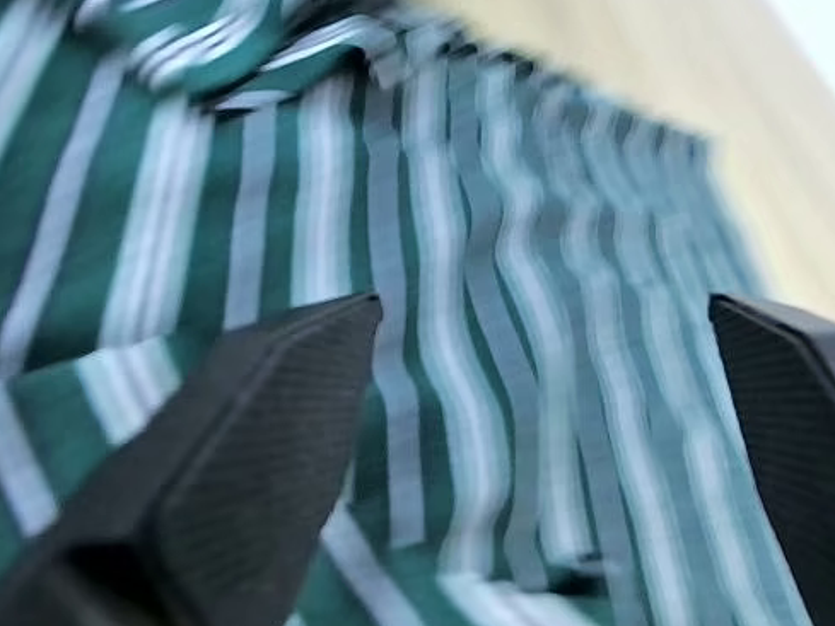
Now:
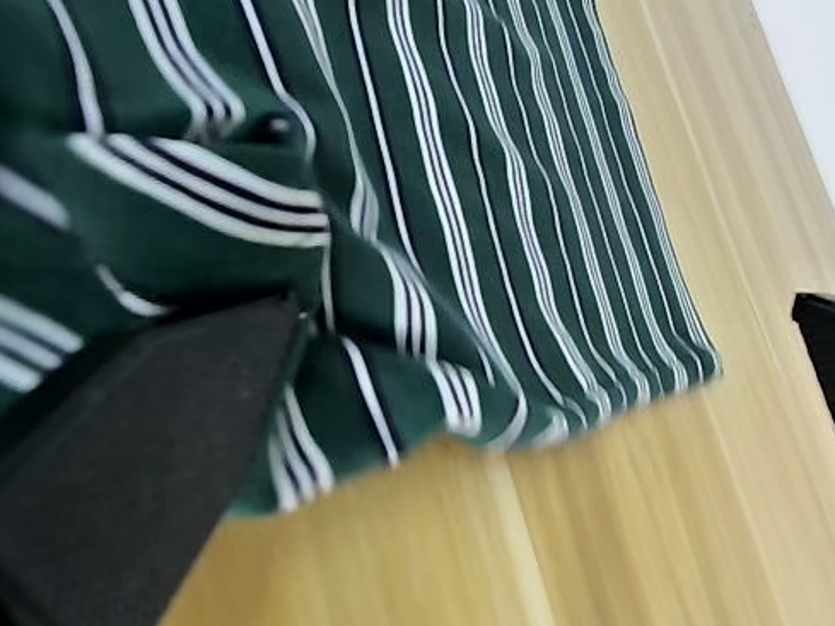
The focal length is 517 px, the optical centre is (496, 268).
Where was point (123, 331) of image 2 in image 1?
on the gripper
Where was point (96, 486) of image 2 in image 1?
on the gripper
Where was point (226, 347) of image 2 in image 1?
on the gripper
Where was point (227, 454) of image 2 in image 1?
on the gripper
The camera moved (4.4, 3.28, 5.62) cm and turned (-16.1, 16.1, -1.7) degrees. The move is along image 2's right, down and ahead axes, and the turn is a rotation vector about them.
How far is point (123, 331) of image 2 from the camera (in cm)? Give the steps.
Match in image 1: it moves with the camera, so can't triangulate
Depth ≈ 5.7 cm
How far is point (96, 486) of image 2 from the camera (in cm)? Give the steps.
Match in image 1: it moves with the camera, so can't triangulate
Depth ≈ 4.7 cm
